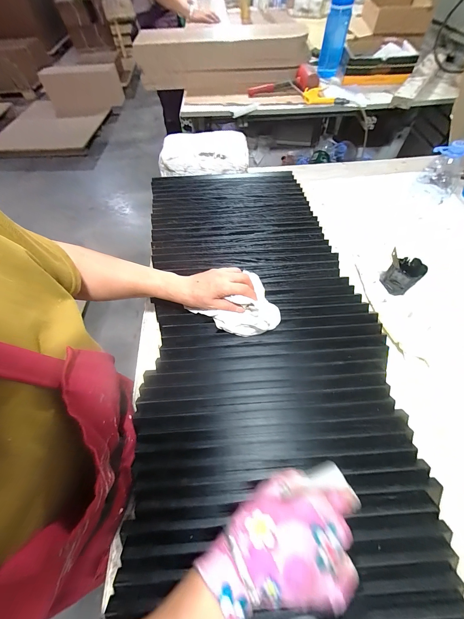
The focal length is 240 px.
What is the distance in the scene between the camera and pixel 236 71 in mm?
1232

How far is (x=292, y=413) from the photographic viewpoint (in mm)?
362

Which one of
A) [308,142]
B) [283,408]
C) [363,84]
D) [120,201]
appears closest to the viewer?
[283,408]

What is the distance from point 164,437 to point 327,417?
0.787 ft

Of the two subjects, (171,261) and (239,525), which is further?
(171,261)

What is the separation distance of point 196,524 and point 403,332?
466 mm

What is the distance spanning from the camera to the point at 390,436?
34.0 centimetres

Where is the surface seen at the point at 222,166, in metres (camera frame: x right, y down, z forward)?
(-0.027, -0.406, 0.681)

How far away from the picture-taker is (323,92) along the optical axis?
114.3 centimetres

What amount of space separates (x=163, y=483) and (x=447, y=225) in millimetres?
843

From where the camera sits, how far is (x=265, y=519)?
0.789 feet

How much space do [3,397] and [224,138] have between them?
75.8 centimetres

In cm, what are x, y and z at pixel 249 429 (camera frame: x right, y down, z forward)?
(2.5, 17.6, 35.2)

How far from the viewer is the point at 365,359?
0.397m

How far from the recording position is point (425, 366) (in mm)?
429

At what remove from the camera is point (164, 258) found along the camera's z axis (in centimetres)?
52.6

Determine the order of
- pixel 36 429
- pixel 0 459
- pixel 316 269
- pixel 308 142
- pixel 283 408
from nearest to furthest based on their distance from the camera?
pixel 0 459 < pixel 36 429 < pixel 283 408 < pixel 316 269 < pixel 308 142

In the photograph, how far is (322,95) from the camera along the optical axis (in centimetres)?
114.2

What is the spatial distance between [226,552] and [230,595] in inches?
1.05

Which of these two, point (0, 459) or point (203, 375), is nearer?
point (0, 459)

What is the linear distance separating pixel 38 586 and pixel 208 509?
0.609 ft

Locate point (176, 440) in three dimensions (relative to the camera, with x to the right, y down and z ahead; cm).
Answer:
(-8.0, 18.8, 34.5)

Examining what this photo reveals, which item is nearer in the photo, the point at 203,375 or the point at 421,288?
the point at 203,375
